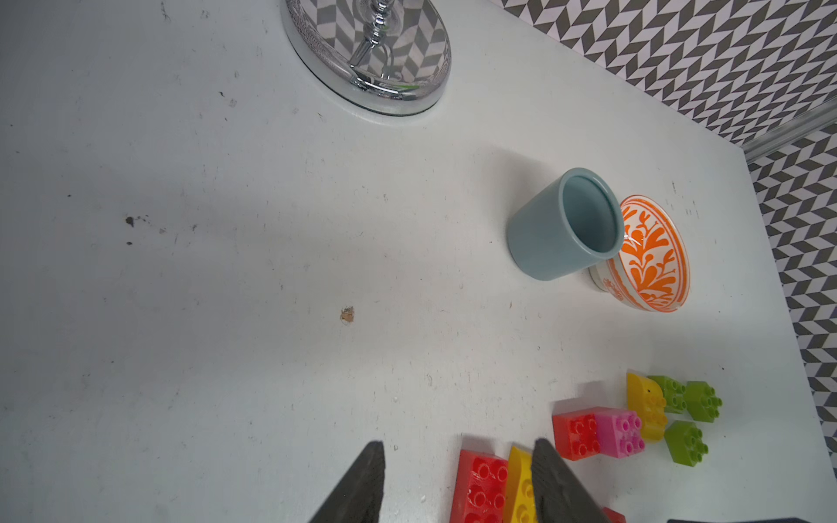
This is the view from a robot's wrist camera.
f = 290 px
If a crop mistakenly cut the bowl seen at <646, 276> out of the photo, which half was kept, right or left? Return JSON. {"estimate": "left"}
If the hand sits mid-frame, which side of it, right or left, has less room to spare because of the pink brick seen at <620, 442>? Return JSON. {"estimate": "right"}
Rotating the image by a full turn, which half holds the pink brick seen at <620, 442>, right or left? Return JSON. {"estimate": "right"}
